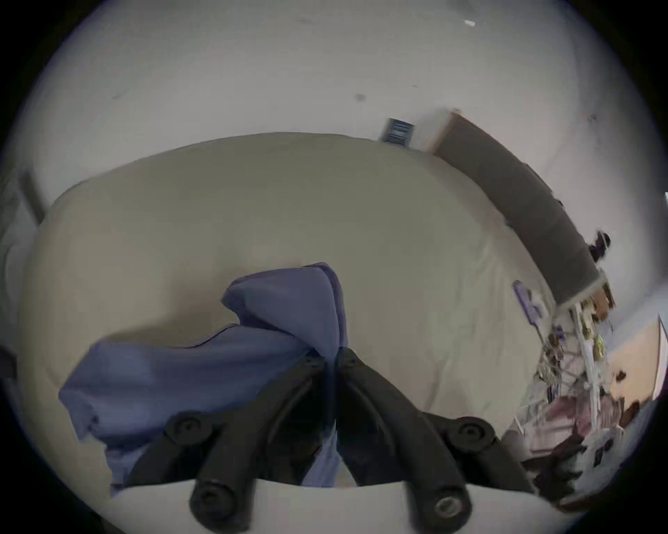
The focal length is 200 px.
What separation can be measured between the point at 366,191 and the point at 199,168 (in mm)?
455

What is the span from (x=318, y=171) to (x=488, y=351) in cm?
61.6

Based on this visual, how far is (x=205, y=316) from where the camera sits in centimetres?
22.9

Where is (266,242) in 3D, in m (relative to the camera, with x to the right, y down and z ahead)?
(-0.117, -0.044, 0.323)

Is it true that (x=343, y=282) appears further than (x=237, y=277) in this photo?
Yes

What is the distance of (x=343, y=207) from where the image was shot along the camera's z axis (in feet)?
1.406

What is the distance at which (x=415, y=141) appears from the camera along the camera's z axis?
0.956 m

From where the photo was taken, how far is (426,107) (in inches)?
30.00

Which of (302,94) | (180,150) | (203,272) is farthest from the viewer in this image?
(302,94)

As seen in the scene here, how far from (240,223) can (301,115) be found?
605 mm

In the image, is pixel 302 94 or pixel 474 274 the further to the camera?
pixel 302 94

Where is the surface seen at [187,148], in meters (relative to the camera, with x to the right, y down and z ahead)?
(-0.481, -0.392, 0.450)

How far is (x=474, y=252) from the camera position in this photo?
492 mm

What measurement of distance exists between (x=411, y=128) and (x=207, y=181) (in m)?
1.052

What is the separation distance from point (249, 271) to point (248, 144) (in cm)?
48.3

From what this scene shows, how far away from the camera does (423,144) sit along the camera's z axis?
987 mm

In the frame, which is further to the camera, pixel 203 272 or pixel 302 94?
pixel 302 94

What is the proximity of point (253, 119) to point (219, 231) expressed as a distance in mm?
562

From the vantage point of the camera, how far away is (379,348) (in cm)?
27.5

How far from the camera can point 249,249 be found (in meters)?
0.306

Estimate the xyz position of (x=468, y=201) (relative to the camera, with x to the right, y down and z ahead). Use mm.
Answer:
(558, -276, 668)

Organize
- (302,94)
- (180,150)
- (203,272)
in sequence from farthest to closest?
(302,94), (180,150), (203,272)

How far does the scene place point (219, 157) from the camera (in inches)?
17.39
